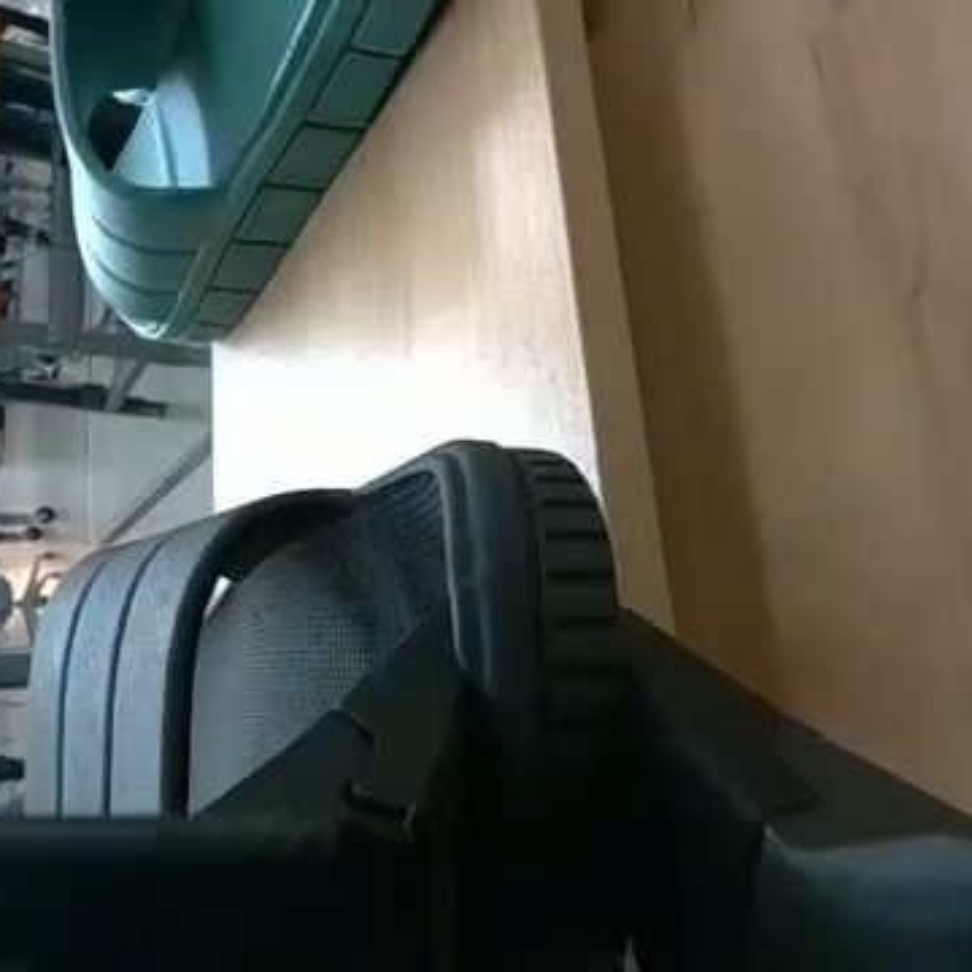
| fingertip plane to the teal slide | 23.2 centimetres |
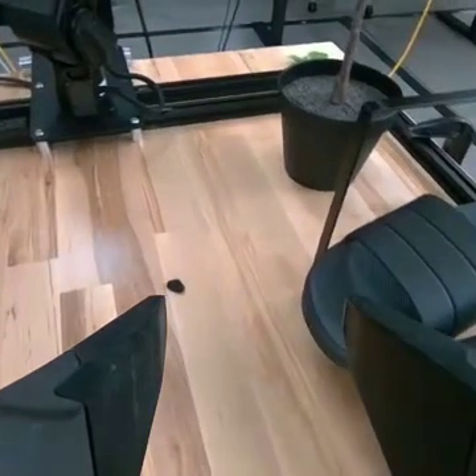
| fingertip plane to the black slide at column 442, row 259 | 14.5 centimetres |
